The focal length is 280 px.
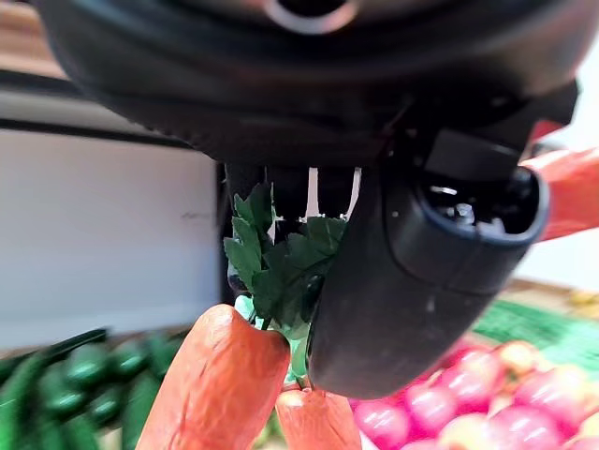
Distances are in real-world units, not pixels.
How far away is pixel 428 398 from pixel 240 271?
34.6cm

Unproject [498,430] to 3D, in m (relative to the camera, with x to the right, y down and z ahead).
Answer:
(0.191, 0.200, 0.297)

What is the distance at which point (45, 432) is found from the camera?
0.309 metres

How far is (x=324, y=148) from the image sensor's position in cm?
6.7

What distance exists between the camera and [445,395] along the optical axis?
1.172 ft

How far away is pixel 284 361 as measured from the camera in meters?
0.094

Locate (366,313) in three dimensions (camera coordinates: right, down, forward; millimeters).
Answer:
(12, 18, 67)

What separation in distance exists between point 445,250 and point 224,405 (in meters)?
0.076

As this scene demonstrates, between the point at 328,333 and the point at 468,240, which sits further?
the point at 328,333

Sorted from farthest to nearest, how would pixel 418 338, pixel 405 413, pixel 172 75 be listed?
pixel 405 413 → pixel 418 338 → pixel 172 75

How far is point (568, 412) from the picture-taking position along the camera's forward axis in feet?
1.060

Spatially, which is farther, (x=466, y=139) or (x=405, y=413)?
(x=405, y=413)

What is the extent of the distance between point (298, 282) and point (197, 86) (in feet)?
0.225

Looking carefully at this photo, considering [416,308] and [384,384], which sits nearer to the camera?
[416,308]

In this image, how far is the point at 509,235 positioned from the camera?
0.050 metres

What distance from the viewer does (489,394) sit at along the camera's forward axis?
0.384 meters

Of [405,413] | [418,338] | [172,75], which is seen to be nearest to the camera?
[172,75]

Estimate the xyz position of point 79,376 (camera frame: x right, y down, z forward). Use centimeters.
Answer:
(-29.4, 17.1, 35.1)

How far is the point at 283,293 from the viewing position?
0.329 feet

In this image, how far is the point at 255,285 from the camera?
10.2cm

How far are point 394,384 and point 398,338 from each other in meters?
0.023
